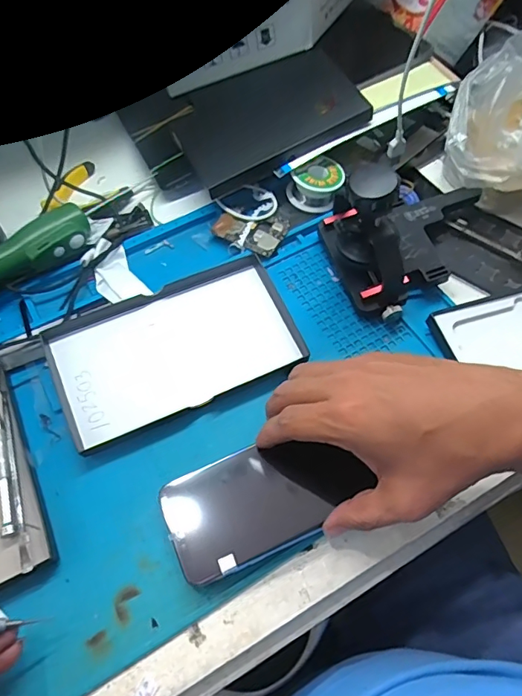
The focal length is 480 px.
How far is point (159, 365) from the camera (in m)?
0.39
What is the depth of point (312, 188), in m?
0.47
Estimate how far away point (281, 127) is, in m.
0.46
